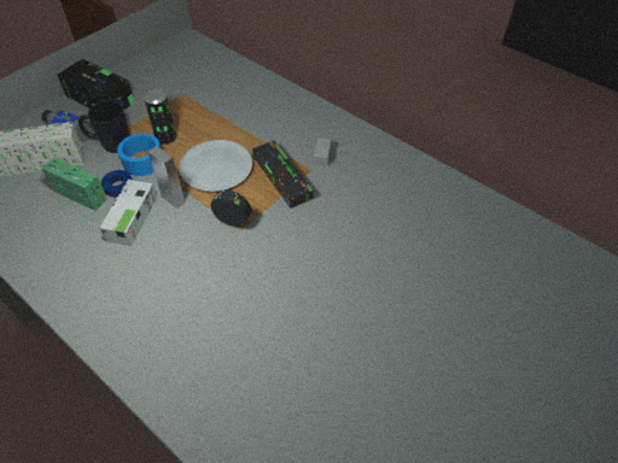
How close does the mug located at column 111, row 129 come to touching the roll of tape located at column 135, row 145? 1.3 centimetres
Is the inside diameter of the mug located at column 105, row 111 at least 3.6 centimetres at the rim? yes
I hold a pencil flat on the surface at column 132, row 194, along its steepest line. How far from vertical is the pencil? 90 deg
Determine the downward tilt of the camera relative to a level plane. 52 deg
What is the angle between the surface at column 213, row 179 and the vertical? 90 deg
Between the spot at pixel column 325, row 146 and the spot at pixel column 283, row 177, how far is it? 14.8 centimetres
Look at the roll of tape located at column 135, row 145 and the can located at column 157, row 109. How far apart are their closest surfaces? 1.8 centimetres
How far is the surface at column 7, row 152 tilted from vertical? 0 deg
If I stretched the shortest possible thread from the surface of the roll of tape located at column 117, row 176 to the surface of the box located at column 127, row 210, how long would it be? 1.0 centimetres
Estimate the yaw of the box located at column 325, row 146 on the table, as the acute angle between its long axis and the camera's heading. 8 deg
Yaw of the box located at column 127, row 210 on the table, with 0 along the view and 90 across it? 12 deg
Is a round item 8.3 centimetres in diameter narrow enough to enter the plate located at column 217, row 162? yes
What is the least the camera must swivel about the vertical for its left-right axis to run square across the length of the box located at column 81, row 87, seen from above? 57 deg
